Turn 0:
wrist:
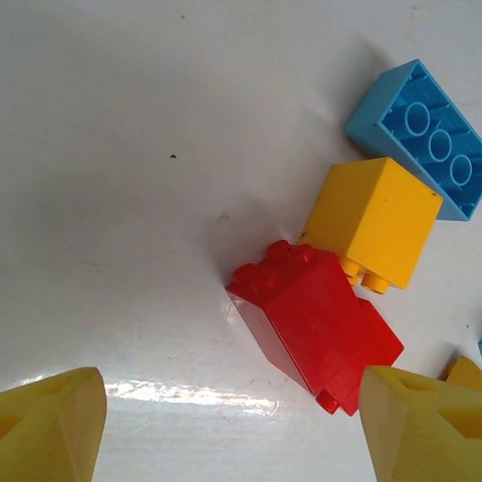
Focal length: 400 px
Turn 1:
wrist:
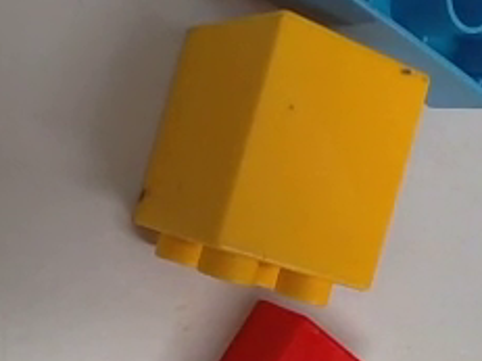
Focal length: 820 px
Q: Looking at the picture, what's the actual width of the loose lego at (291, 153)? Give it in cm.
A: about 4.4 centimetres
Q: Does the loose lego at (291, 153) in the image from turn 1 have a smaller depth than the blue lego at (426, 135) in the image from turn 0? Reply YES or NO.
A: YES
